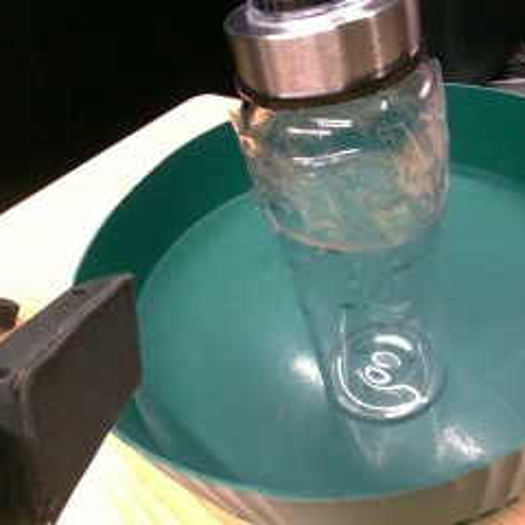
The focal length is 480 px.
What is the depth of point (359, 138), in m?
0.117
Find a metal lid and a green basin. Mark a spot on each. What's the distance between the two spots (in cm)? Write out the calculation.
Metal lid: at (316, 49), depth: about 10.6 cm
Green basin: at (232, 421), depth: about 22.6 cm
Difference in the image plane: about 12.9 cm
Depth difference = 22.6 - 10.6 = 12.0 cm
Straight-line distance = sqrt(difference in the image plane^2 + depth difference^2) = sqrt(12.9^2 + 12.0^2) = 17.6 cm
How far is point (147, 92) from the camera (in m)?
1.271
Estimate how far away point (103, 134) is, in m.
1.221
